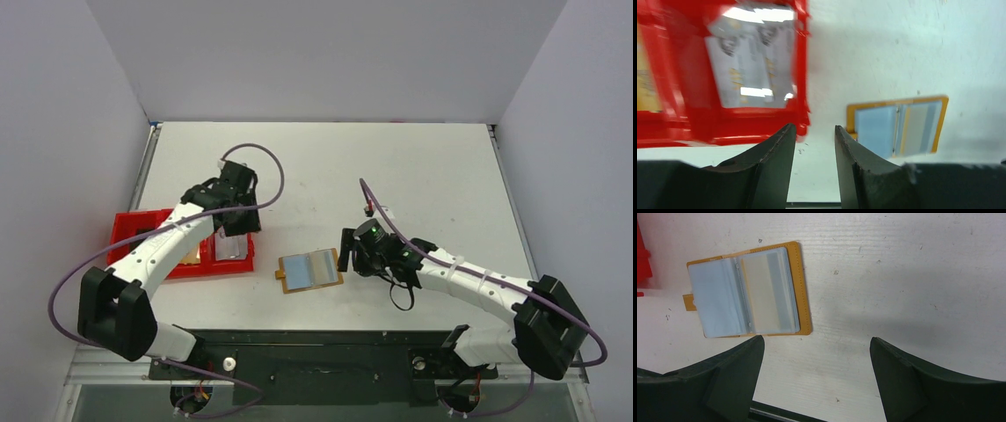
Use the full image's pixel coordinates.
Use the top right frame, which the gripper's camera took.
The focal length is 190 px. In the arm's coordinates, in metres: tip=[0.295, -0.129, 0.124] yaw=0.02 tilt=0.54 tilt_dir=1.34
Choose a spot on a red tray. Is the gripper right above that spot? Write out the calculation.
Red tray: at (801, 87)
Where the gripper would land: (805, 88)
Gap right in the image ≈ -0.007 m
Gap up in the image ≈ 0.020 m
Image right, in the arm's axes = (cos(yaw), sin(yaw)) = (cos(0.02), sin(0.02)) = (1.000, 0.020)
Image up, in the arm's axes = (-sin(yaw), cos(yaw)) = (-0.020, 1.000)
Move = gap right × image right + gap up × image up = -0.007 × (1.000, 0.020) + 0.020 × (-0.020, 1.000) = (-0.007, 0.020) m
Target = tip + move = (0.295, -0.129) + (-0.007, 0.020) = (0.288, -0.109) m
Distance to move = √((-0.007)² + 0.020²) = 0.021 m
Lined up (within 0.02 m)? 0.021 ≥ 0.02, so no
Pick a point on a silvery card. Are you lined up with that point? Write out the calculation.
Silvery card: at (751, 66)
Where the gripper would land: (805, 88)
Gap right in the image ≈ -0.064 m
Gap up in the image ≈ 0.034 m
Image right, in the arm's axes = (cos(yaw), sin(yaw)) = (cos(0.02), sin(0.02)) = (1.000, 0.020)
Image up, in the arm's axes = (-sin(yaw), cos(yaw)) = (-0.020, 1.000)
Move = gap right × image right + gap up × image up = -0.064 × (1.000, 0.020) + 0.034 × (-0.020, 1.000) = (-0.065, 0.033) m
Target = tip + move = (0.295, -0.129) + (-0.065, 0.033) = (0.230, -0.096) m
Distance to move = √((-0.065)² + 0.033²) = 0.073 m
Lined up (within 0.02 m)? 0.073 ≥ 0.02, so no
